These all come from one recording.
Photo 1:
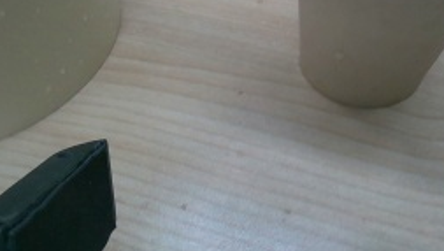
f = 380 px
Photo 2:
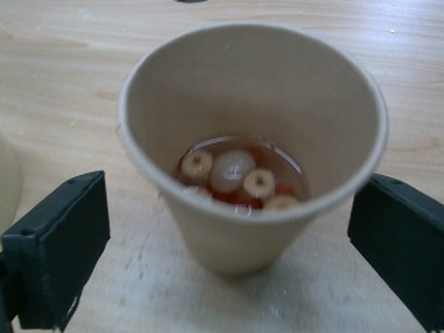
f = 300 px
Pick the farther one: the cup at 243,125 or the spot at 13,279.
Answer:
cup at 243,125
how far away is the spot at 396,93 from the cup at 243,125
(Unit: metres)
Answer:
0.129
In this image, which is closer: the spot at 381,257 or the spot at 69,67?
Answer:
spot at 381,257
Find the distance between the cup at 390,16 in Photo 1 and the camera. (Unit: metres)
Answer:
0.106
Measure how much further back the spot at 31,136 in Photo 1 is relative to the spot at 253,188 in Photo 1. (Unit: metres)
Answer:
0.023
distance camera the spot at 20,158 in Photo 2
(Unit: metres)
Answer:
0.172
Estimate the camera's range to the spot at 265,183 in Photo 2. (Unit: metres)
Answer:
0.126
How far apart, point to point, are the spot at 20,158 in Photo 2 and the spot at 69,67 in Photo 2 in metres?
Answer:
0.087
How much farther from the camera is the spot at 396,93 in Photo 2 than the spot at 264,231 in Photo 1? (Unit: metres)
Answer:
0.076
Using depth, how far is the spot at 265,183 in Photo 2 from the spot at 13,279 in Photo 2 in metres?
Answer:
0.092
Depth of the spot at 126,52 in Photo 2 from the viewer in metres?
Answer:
0.233
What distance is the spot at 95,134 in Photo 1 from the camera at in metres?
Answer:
0.159
